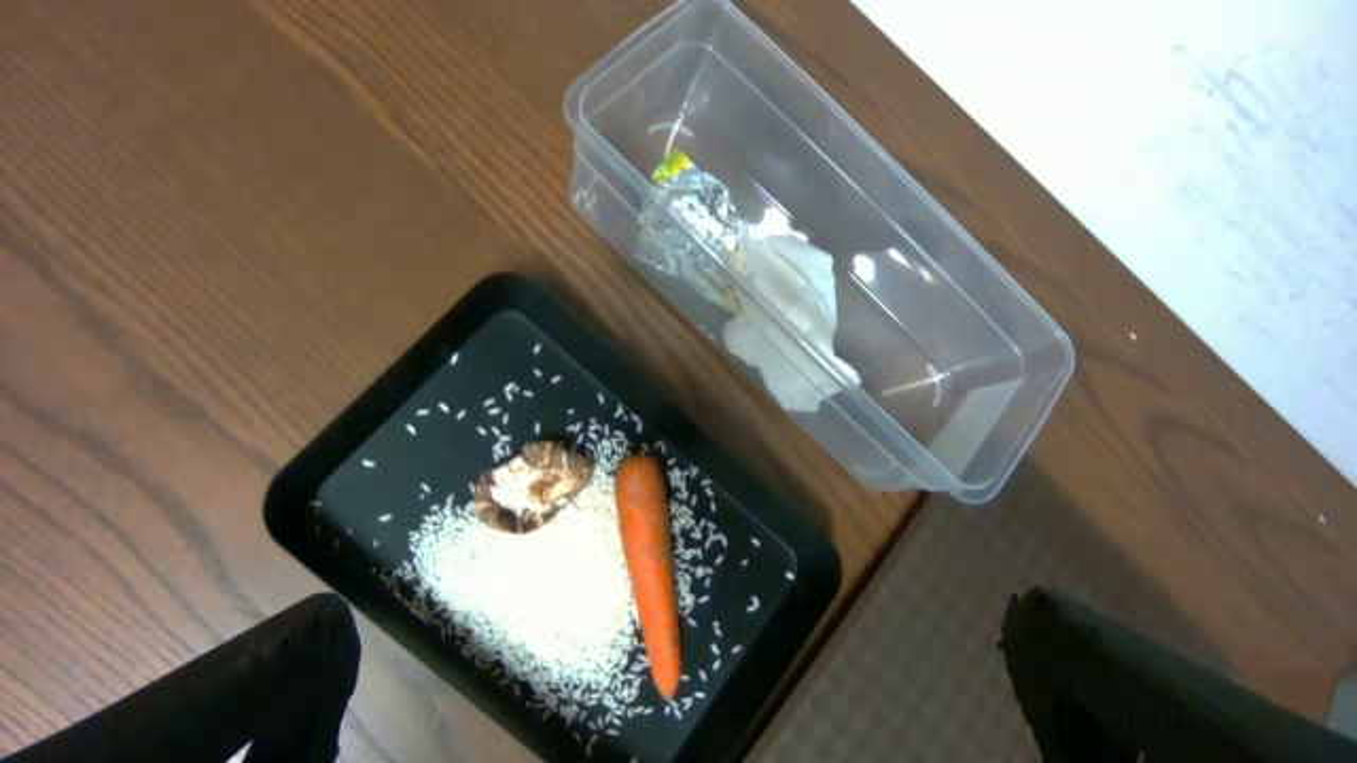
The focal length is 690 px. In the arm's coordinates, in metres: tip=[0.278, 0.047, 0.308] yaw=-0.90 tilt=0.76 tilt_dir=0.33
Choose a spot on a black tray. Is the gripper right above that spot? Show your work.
Black tray: at (331, 494)
Where the gripper would land: (513, 573)
Gap right in the picture ≈ -0.099 m
Gap up in the picture ≈ 0.040 m
Picture right, in the arm's axes = (cos(yaw), sin(yaw)) = (cos(-0.90), sin(-0.90)) = (0.622, -0.783)
Picture up, in the arm's axes = (-sin(yaw), cos(yaw)) = (0.783, 0.622)
Move = gap right · picture right + gap up · picture up = -0.099 · (0.622, -0.783) + 0.040 · (0.783, 0.622) = (-0.030, 0.102) m
New position = tip + move = (0.278, 0.047) + (-0.030, 0.102) = (0.248, 0.149) m
Length of the move = √((-0.030)² + 0.102²) = 0.106 m
Lined up (within 0.02 m)? 0.106 ≥ 0.02, so no
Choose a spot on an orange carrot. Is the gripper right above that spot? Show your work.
Orange carrot: at (643, 507)
Where the gripper would land: (513, 573)
Gap right in the picture ≈ 0.067 m
Gap up in the picture ≈ 0.036 m
Picture right, in the arm's axes = (cos(yaw), sin(yaw)) = (cos(-0.90), sin(-0.90)) = (0.622, -0.783)
Picture up, in the arm's axes = (-sin(yaw), cos(yaw)) = (0.783, 0.622)
Move = gap right · picture right + gap up · picture up = 0.067 · (0.622, -0.783) + 0.036 · (0.783, 0.622) = (0.070, -0.030) m
New position = tip + move = (0.278, 0.047) + (0.070, -0.030) = (0.348, 0.017) m
Length of the move = √(0.070² + (-0.030)²) = 0.076 m
Lined up (within 0.02 m)? 0.076 ≥ 0.02, so no
